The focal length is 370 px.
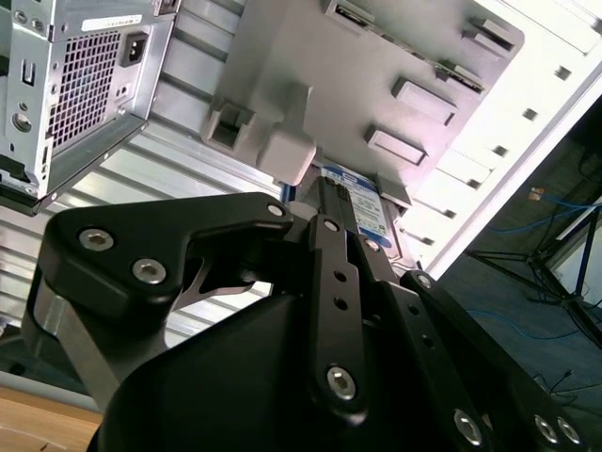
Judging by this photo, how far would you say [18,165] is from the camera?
0.197 m

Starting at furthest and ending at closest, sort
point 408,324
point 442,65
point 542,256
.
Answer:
1. point 542,256
2. point 442,65
3. point 408,324

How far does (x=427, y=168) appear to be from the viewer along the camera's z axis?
1.187ft

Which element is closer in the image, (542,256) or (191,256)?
(191,256)

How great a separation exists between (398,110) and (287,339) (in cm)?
29.9

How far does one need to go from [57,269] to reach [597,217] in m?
1.440

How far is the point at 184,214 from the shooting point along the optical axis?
0.095 m

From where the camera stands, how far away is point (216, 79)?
332 mm

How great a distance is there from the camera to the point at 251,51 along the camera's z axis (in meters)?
0.314

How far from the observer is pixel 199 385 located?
0.198 ft

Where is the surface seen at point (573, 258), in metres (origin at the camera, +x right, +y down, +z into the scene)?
(0.917, 0.115, 1.237)

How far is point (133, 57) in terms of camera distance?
0.289 meters

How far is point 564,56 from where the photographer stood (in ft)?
1.025

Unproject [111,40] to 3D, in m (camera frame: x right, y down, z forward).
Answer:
(-0.126, -0.122, 0.245)

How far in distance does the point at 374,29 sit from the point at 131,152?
0.256 meters

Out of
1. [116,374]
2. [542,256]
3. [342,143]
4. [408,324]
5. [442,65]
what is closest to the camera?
[116,374]

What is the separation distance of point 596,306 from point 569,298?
0.457 m

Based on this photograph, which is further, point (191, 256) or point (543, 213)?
point (543, 213)

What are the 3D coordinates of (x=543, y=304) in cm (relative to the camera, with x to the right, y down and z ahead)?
(99.5, 33.0, 150.9)

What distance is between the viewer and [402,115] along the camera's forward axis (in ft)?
1.100

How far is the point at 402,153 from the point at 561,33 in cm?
15.7

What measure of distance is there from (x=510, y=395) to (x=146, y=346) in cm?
8.1

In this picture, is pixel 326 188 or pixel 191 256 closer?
pixel 191 256
